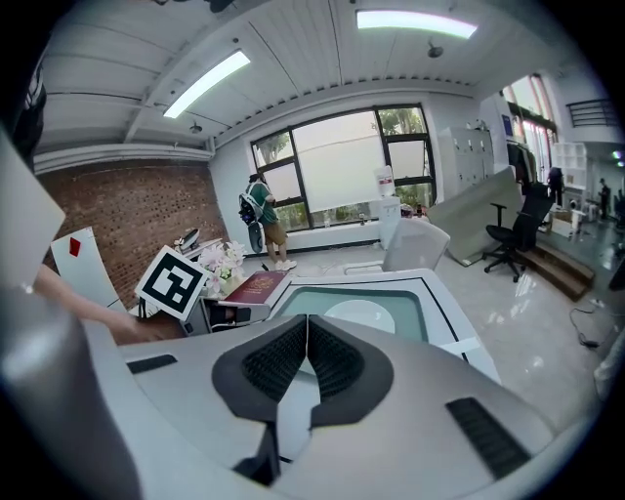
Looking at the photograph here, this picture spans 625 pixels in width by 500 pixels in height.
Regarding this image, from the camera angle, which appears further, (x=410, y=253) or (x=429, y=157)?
(x=429, y=157)

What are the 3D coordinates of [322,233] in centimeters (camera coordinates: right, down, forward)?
(23.6, -21.6, 284.8)

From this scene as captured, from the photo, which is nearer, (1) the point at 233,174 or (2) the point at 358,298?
(2) the point at 358,298

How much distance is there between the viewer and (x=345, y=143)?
8.136ft

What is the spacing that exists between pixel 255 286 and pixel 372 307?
354 mm

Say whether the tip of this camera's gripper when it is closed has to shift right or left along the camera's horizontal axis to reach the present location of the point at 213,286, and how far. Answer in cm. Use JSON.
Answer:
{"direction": "left", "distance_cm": 30.4}

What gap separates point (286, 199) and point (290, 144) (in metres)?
1.191

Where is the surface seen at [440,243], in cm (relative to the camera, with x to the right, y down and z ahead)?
(51.3, -0.5, 47.0)

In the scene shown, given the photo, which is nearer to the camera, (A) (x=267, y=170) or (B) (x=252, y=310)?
(B) (x=252, y=310)

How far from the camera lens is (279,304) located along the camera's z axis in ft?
1.355

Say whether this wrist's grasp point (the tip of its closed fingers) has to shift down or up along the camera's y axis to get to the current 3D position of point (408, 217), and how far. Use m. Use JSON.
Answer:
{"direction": "up", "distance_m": 0.561}

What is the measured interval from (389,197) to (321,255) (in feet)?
5.032

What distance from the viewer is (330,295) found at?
41.2 centimetres

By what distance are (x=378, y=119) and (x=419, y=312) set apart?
328.3 centimetres

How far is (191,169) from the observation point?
252.2 cm

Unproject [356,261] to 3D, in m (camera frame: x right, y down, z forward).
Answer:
(0.739, 0.260, 2.284)

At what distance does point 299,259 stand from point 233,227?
191.1 centimetres

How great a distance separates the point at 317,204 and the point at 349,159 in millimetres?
1098

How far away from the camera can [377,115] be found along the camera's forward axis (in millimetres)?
2099

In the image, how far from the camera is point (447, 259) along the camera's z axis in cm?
168.0

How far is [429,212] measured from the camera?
1.787 metres

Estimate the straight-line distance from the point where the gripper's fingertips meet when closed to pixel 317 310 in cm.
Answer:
28.7

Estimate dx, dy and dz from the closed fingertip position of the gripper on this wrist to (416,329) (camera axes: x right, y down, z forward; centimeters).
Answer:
(21.9, 11.7, 12.7)

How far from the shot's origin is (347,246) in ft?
9.276

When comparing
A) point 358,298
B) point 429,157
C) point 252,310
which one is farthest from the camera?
point 429,157

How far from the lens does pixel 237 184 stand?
298.3 centimetres

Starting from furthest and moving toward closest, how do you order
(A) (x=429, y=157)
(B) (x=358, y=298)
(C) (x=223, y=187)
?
(C) (x=223, y=187) → (A) (x=429, y=157) → (B) (x=358, y=298)
